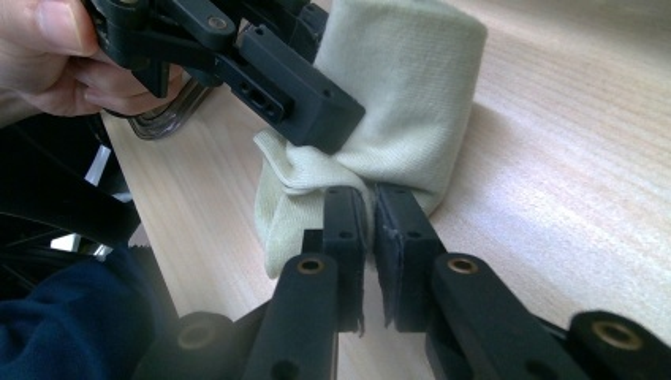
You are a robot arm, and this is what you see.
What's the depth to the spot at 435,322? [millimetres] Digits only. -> 67
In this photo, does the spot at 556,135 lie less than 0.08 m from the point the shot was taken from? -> no
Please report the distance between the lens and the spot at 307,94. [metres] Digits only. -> 0.097
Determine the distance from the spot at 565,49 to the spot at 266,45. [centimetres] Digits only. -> 9.0
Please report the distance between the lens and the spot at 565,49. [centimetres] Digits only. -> 10.4
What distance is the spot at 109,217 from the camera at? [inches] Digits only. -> 18.0
